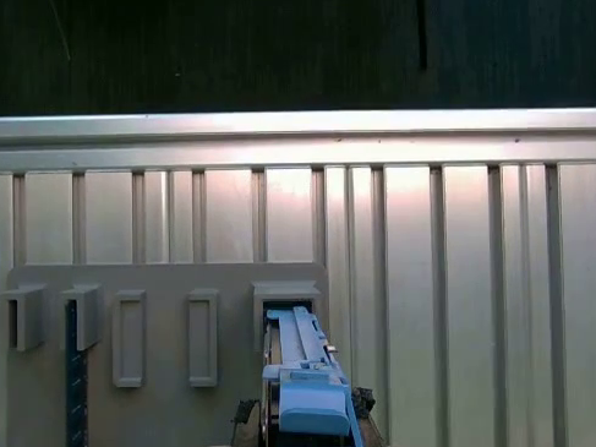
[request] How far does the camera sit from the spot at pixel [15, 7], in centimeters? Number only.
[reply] 109.9
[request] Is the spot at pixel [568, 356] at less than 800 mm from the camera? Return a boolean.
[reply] true
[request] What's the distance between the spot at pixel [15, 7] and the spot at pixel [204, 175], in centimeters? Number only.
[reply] 110.2
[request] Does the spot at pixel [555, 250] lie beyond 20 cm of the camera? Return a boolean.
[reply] true
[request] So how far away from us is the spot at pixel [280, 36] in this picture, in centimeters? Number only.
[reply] 113.7
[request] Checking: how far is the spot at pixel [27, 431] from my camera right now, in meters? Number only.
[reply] 0.300
